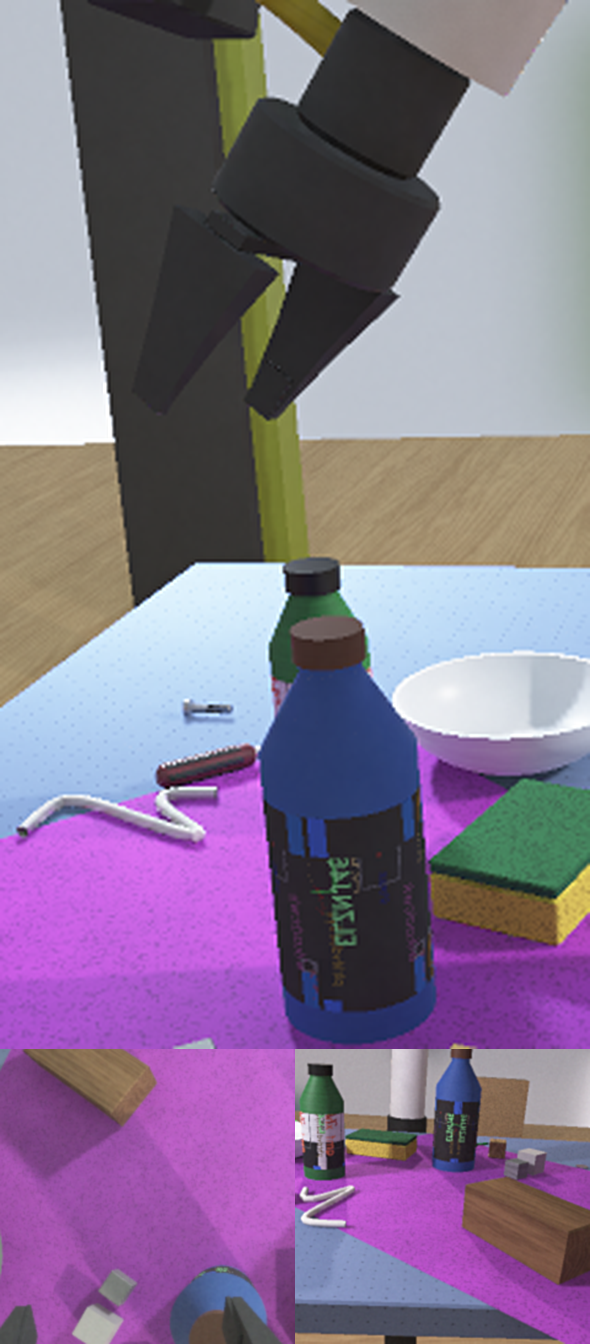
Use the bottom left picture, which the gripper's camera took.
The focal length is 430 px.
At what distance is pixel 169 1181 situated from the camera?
41.5 cm

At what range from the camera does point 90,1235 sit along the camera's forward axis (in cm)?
42.4

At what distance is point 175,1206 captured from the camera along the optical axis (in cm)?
41.2

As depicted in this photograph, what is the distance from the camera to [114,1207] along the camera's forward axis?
0.42 metres

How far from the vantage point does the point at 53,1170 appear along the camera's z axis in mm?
439

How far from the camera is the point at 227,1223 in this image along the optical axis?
0.40 m

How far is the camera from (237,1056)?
41.5 cm
